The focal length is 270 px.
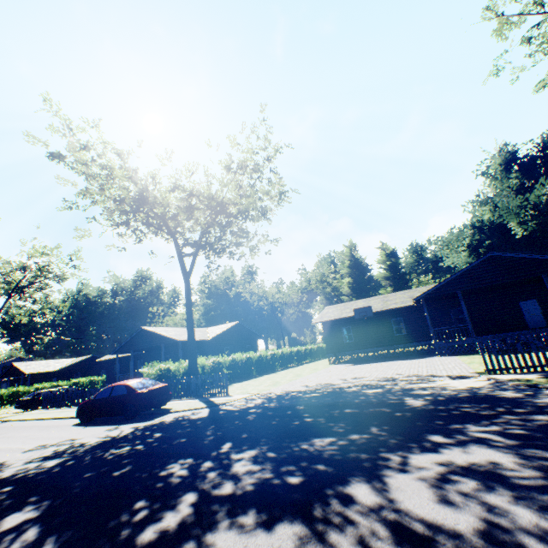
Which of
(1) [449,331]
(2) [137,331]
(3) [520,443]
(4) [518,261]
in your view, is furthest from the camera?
(2) [137,331]

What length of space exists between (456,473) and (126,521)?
15.4 ft

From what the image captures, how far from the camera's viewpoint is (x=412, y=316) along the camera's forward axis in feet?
85.7

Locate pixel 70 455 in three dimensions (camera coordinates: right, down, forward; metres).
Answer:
(-5.67, 5.07, 7.64)

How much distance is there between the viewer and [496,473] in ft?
12.1

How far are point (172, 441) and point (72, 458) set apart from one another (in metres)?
2.63

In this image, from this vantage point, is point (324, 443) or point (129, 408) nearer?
point (324, 443)

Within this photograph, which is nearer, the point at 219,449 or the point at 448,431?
the point at 448,431

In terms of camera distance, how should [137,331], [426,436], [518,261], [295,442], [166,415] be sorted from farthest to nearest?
[137,331], [518,261], [166,415], [295,442], [426,436]

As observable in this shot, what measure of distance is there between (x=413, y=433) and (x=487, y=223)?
4119 cm

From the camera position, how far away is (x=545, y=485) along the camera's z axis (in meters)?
3.28

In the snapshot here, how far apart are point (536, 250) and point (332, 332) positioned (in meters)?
25.6

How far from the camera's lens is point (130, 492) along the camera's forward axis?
15.5 feet

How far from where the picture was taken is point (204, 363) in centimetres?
2252

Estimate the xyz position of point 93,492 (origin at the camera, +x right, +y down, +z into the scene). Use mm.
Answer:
(-3261, 3958, 4957)

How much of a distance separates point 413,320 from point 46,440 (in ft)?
88.2

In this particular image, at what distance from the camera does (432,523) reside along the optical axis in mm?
2906

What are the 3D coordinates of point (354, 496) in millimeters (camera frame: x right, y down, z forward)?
(1072, 2943, 3629)

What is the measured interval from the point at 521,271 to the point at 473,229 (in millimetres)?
21008

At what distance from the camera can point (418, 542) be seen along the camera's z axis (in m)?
2.68

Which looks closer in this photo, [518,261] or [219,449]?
[219,449]

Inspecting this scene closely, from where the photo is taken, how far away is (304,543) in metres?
2.90

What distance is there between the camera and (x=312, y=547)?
2.82 meters
